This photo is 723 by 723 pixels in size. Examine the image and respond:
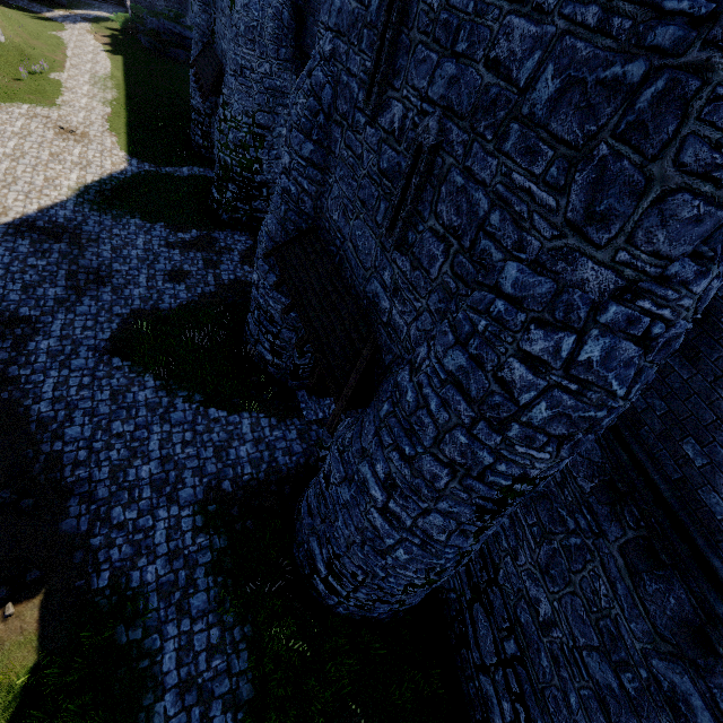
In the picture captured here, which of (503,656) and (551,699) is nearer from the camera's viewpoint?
(551,699)

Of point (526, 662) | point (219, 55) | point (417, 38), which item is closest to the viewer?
point (417, 38)

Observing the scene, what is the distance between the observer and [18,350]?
1202 cm

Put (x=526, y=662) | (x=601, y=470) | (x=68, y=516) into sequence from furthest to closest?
(x=68, y=516) → (x=526, y=662) → (x=601, y=470)

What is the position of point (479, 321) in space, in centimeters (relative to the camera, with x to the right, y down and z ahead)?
(156, -53, 477)

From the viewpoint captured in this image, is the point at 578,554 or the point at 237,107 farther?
the point at 237,107

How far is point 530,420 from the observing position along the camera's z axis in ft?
14.6

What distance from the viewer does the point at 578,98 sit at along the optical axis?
12.0ft

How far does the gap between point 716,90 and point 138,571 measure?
1277cm

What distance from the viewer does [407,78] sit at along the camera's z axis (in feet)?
19.6

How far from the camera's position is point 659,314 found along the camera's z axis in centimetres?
372

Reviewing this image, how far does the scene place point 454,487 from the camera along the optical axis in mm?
5711

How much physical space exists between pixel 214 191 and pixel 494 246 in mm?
20440

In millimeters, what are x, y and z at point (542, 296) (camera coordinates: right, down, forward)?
(2073, -743, 4133)

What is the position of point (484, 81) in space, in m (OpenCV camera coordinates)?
(1.57, -3.59, 4.64)

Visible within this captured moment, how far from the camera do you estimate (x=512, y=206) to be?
14.7 ft

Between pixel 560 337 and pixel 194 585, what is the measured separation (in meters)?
10.2

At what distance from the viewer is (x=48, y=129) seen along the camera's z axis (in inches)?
832

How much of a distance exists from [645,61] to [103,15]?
202ft

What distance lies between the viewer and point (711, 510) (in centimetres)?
436

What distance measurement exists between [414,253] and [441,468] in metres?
3.65

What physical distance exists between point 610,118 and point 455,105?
7.76ft

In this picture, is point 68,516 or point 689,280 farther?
point 68,516
